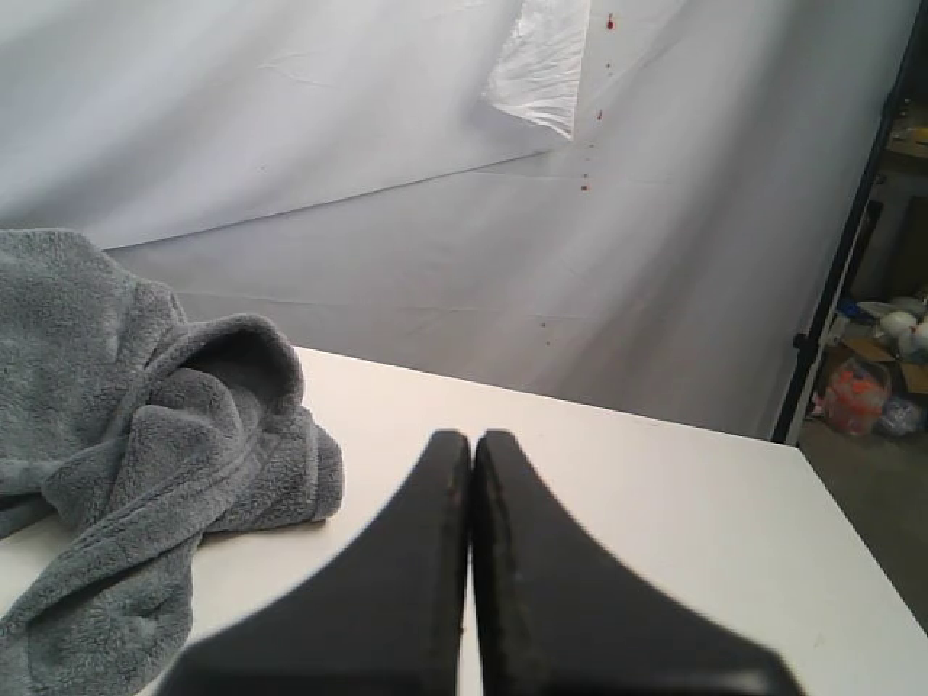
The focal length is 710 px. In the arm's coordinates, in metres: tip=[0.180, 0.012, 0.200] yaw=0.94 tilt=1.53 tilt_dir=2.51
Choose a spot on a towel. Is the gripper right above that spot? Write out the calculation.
Towel: at (129, 419)
Spot straight below the gripper: below the image
Error right in the image ≈ -0.176 m
Error up in the image ≈ 0.289 m
Image right, in the arm's axes = (cos(yaw), sin(yaw)) = (cos(0.94), sin(0.94)) = (0.590, 0.808)
Image up, in the arm's axes = (-sin(yaw), cos(yaw)) = (-0.808, 0.590)
Move = error right × image right + error up × image up = -0.176 × (0.590, 0.808) + 0.289 × (-0.808, 0.590) = (-0.337, 0.028) m
New position = tip + move = (0.180, 0.012) + (-0.337, 0.028) = (-0.157, 0.040) m
Distance to move = √((-0.337)² + 0.028²) = 0.338 m
Lined up (within 0.02 m)? 0.338 ≥ 0.02, so no
